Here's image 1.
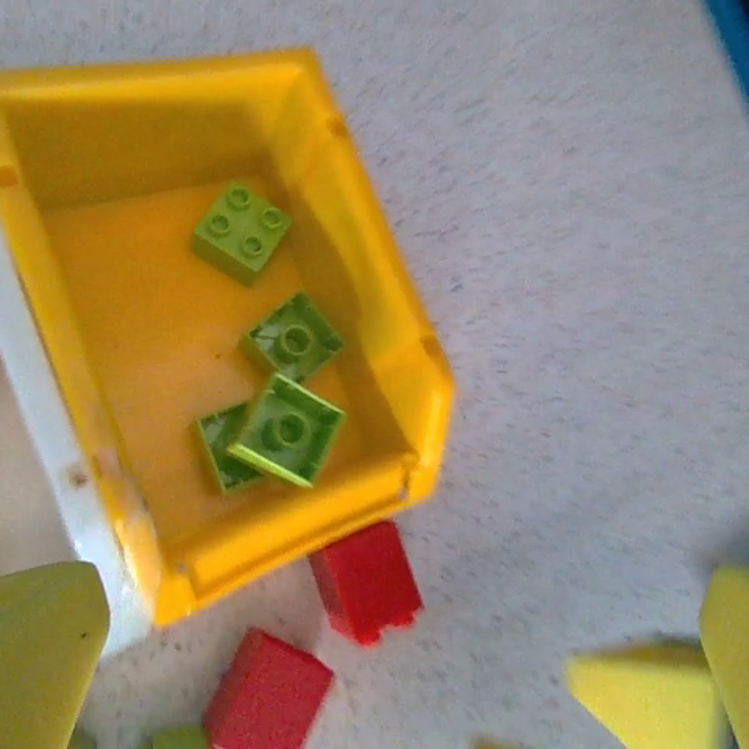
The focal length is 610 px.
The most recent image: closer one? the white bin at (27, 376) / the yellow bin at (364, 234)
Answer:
white bin
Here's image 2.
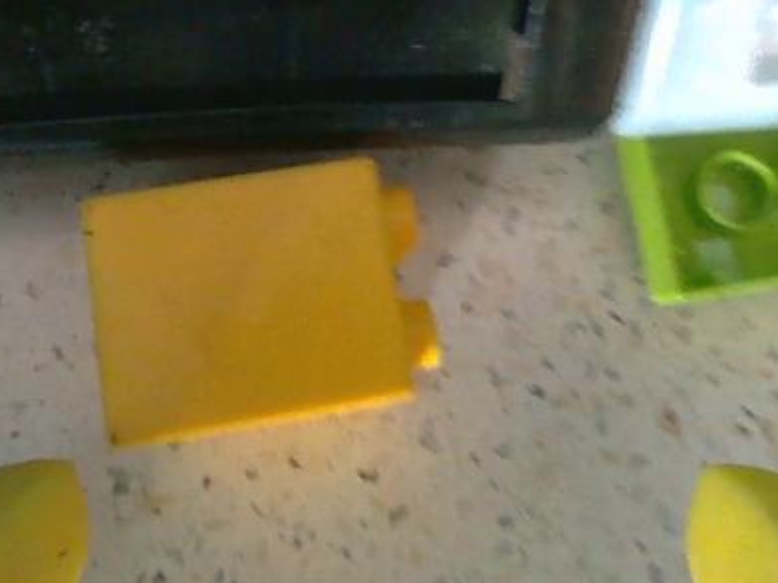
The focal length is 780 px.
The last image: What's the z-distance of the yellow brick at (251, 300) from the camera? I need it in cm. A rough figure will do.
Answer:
10
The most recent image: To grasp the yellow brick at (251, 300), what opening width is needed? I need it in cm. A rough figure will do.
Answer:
4
